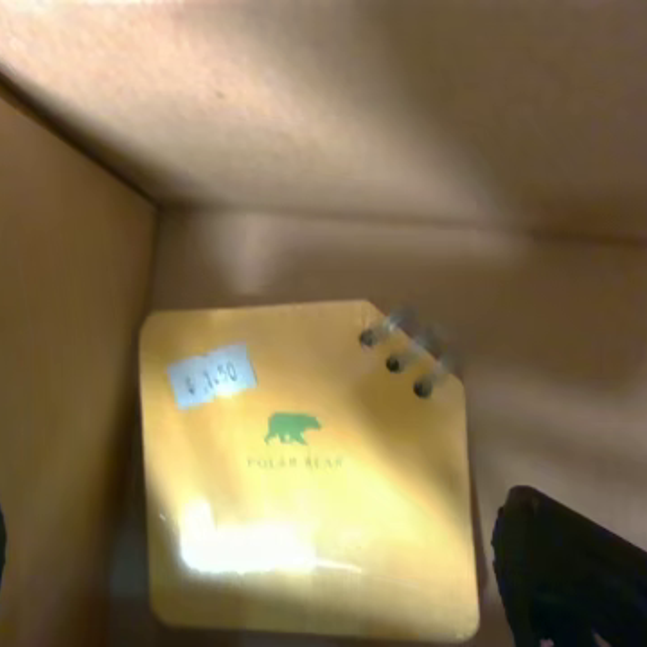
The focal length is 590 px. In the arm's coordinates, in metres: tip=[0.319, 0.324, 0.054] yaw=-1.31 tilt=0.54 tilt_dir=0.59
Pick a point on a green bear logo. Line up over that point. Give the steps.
Green bear logo: at (288, 423)
Going straight down, the gripper lands at: (279, 479)
Offset right in the picture ≈ 0.003 m
Offset up in the picture ≈ 0.014 m
Picture right, in the arm's axes = (cos(yaw), sin(yaw)) = (cos(-1.31), sin(-1.31)) = (0.258, -0.966)
Picture up, in the arm's axes = (-sin(yaw), cos(yaw)) = (0.966, 0.258)
Move = offset right · picture right + offset up · picture up = 0.003 · (0.258, -0.966) + 0.014 · (0.966, 0.258) = (0.014, 0.001) m
Goal = tip + move = (0.319, 0.324) + (0.014, 0.001) = (0.333, 0.325) m
Distance to move = √(0.014² + 0.001²) = 0.014 m
Lined up to begin with (within 0.02 m)? 0.014 < 0.02, so yes
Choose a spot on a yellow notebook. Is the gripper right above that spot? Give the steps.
Yellow notebook: at (311, 531)
Going straight down, the gripper lands at: (279, 479)
Offset right in the picture ≈ 0.008 m
Offset up in the picture ≈ -0.012 m
Picture right, in the arm's axes = (cos(yaw), sin(yaw)) = (cos(-1.31), sin(-1.31)) = (0.258, -0.966)
Picture up, in the arm's axes = (-sin(yaw), cos(yaw)) = (0.966, 0.258)
Move = offset right · picture right + offset up · picture up = 0.008 · (0.258, -0.966) + (-0.012) · (0.966, 0.258) = (-0.010, -0.011) m
Goal = tip + move = (0.319, 0.324) + (-0.010, -0.011) = (0.309, 0.313) m
Distance to move = √((-0.010)² + (-0.011)²) = 0.015 m
Lined up (within 0.02 m)? 0.015 < 0.02, so yes
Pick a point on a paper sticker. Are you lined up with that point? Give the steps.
Paper sticker: at (212, 376)
Going straight down, the gripper lands at: (279, 479)
Offset right in the picture ≈ -0.017 m
Offset up in the picture ≈ 0.025 m
Picture right, in the arm's axes = (cos(yaw), sin(yaw)) = (cos(-1.31), sin(-1.31)) = (0.258, -0.966)
Picture up, in the arm's axes = (-sin(yaw), cos(yaw)) = (0.966, 0.258)
Move = offset right · picture right + offset up · picture up = -0.017 · (0.258, -0.966) + 0.025 · (0.966, 0.258) = (0.020, 0.023) m
Goal = tip + move = (0.319, 0.324) + (0.020, 0.023) = (0.339, 0.347) m
Distance to move = √(0.020² + 0.023²) = 0.030 m
Lined up (within 0.02 m)? 0.030 ≥ 0.02, so no
